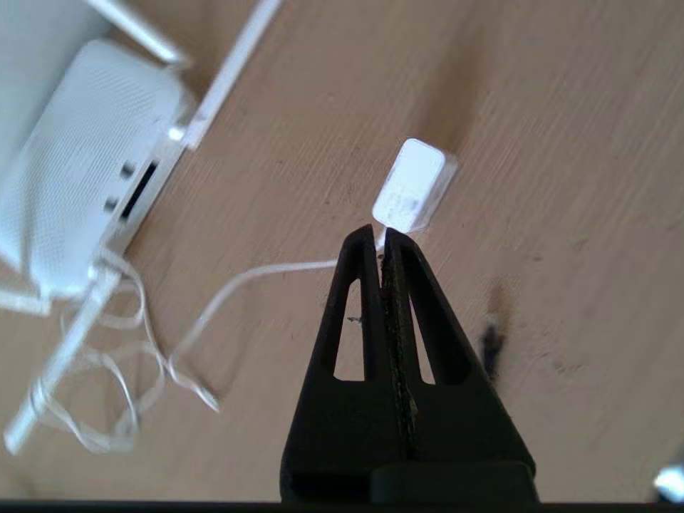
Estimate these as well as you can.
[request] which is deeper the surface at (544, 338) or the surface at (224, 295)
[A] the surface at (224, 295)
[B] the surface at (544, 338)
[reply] [A]
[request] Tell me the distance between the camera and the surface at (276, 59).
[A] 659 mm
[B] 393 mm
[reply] [B]
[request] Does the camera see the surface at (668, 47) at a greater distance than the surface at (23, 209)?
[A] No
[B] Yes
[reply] [A]
